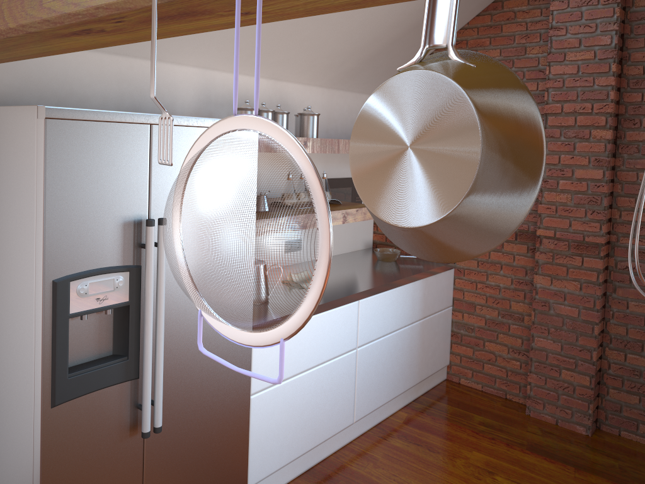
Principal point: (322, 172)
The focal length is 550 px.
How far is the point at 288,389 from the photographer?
267 centimetres

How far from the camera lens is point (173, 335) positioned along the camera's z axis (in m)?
2.12

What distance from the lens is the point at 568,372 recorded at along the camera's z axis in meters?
3.38

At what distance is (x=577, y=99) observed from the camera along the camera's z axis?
3.33 metres

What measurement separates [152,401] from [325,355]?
3.48ft

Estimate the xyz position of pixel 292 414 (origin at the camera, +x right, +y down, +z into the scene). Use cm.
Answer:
(-15, 119, 271)

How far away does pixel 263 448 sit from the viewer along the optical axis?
2567mm

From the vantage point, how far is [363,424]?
3.23 meters

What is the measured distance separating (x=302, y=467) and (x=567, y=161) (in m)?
2.30

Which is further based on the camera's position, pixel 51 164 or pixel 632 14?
pixel 632 14

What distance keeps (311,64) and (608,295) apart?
2.31 m

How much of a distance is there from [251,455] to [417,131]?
8.13ft

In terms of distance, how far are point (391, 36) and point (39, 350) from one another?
8.90ft

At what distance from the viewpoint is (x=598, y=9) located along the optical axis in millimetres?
3237

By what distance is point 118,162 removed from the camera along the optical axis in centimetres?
190

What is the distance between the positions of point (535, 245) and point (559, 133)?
71cm

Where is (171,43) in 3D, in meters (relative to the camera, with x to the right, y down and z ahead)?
(-0.75, -0.64, 2.74)

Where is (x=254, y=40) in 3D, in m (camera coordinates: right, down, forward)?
(-0.37, -0.71, 3.01)

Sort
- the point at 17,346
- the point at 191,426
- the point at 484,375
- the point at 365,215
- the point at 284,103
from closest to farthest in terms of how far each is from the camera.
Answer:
the point at 17,346
the point at 191,426
the point at 365,215
the point at 284,103
the point at 484,375

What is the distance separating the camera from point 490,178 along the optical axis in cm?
42

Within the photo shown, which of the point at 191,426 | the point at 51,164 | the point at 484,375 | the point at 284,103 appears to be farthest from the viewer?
the point at 484,375

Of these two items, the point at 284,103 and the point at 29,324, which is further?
the point at 284,103

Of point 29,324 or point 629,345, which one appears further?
point 629,345
